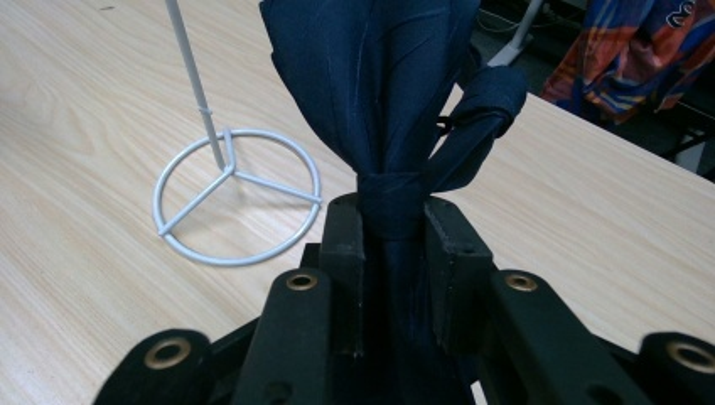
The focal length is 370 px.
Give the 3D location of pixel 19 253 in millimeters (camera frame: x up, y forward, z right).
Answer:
(-38, 265, -246)

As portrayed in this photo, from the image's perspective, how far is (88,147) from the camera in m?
0.32

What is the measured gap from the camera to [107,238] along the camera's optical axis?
27.8cm

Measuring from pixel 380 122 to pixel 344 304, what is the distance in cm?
4.5

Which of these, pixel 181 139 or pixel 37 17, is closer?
pixel 181 139

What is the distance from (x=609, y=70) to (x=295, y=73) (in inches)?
33.87

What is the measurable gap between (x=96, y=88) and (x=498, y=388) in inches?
17.19

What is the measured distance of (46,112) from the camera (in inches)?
13.41

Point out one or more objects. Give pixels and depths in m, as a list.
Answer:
- dark blue cloth bow (383, 93): 0.091 m

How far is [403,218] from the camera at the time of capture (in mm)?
94

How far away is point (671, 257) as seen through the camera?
12.47 inches

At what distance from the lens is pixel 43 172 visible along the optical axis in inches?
11.97

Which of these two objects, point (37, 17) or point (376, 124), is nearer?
point (376, 124)

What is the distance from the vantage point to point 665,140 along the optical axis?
1342 mm

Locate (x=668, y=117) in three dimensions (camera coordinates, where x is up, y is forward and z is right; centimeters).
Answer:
(32.8, 140.8, 120.7)

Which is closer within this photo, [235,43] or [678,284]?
[678,284]

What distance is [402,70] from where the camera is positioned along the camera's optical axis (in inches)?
3.47

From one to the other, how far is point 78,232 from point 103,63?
0.21 metres
